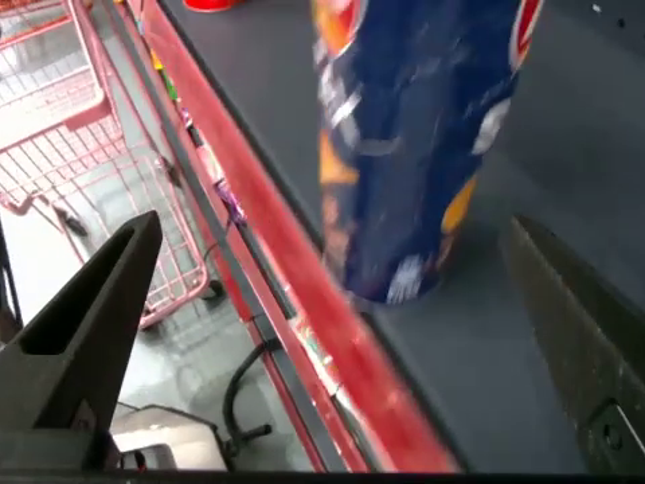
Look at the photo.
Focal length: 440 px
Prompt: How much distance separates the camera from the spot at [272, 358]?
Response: Depth: 1.058 meters.

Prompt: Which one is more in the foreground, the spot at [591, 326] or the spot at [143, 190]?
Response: The spot at [591, 326] is closest.

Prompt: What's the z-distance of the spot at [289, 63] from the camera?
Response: Looks like 0.360 meters.

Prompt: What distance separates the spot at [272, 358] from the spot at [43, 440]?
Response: The distance is about 1.031 meters.

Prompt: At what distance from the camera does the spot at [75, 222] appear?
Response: It's 1.397 meters away.

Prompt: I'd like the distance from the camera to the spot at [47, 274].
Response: The depth is 1.305 meters.

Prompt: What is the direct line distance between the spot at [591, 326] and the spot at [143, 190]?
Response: Somewhere around 1.549 meters.

